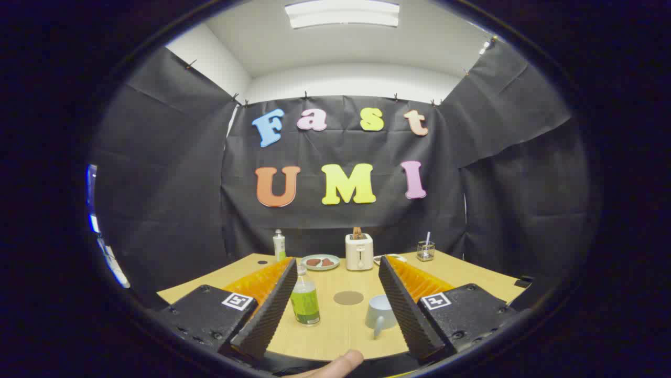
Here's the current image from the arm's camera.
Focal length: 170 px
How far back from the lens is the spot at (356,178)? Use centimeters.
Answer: 108.3 cm.
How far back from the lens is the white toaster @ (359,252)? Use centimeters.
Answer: 68.8 cm.
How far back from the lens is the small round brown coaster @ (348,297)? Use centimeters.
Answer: 42.8 cm.
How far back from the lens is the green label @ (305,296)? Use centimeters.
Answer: 25.2 cm.
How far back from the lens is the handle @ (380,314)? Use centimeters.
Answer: 25.0 cm.
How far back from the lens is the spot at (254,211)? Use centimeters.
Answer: 95.4 cm.
